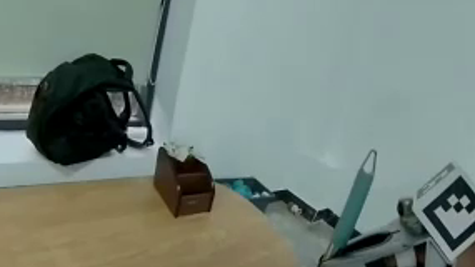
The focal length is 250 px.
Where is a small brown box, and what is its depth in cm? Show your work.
Pixel: (184, 182)
Edge pixels: (184, 159), (184, 216)
Span in the image = 216 - 159 = 57 px
True span: about 13.9 cm
Depth = focal length * true span / span in the image = 250 * 13.9 / 57 = 61.0 cm
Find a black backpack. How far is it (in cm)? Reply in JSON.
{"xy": [82, 107], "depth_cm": 72.9}
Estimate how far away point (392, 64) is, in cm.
117.8
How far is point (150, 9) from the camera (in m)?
0.933
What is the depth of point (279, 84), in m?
1.184
